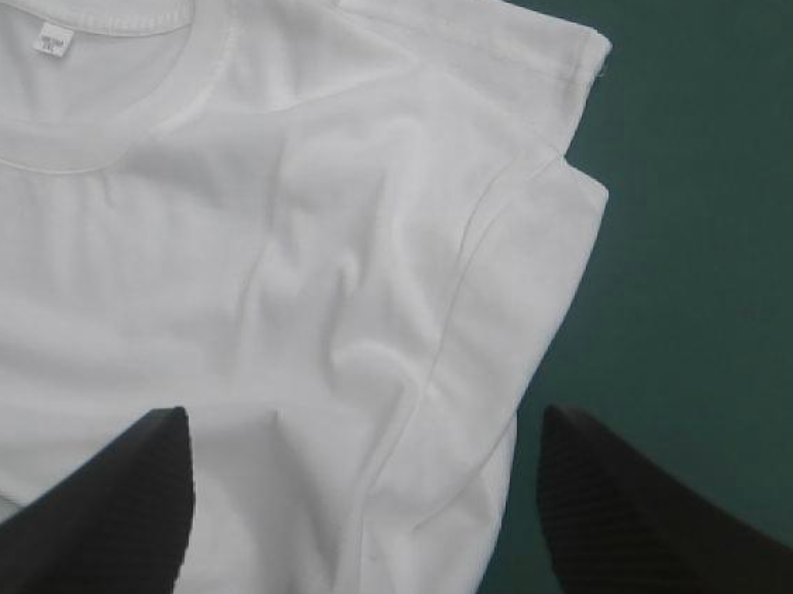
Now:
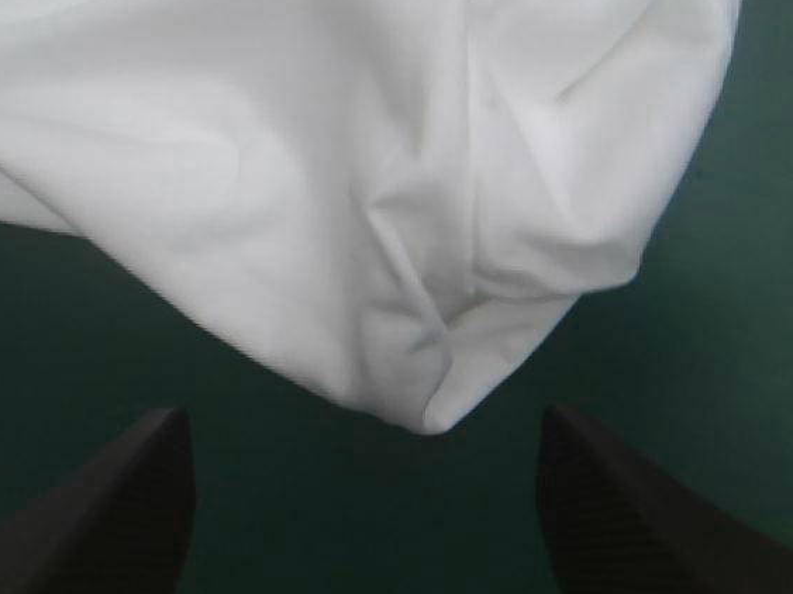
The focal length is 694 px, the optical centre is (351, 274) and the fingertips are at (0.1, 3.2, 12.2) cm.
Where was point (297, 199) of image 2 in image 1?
[248, 565]
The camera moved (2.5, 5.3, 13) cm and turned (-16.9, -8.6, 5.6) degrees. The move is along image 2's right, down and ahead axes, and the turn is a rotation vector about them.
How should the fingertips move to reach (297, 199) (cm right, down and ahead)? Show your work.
Match in image 1: (248, 565)
Lens distortion: small
Without the rotation = (248, 565) rotated by (16.9, 8.6, -5.6) degrees = (374, 347)
Disparity in y = 347 - 199 = 148 px
Pixels from centre = 347 - 274 = 73 px
Depth = (focal length * move down - pixels from centre * move ahead) / disparity = (694 * 5.3 - 73 * 13) / 148 = (3678.2 - 949) / 148 = 2729.2 / 148 = 18.4 cm
Right of the camera = (x - centre x) * depth / focal length = (297 - 351) * 18.4 / 694 = -1.4 cm
Down from the camera = (y - centre y) * depth / focal length = (199 - 274) * 18.4 / 694 = -2.0 cm
Offset = (right, down, depth) - fingertips = (-1.4, -2.0, 18.4) - (0.1, 3.2, 12.2) = (-1.5, -5.2, 6.2) cm
Is that point where the fingertips would close? no
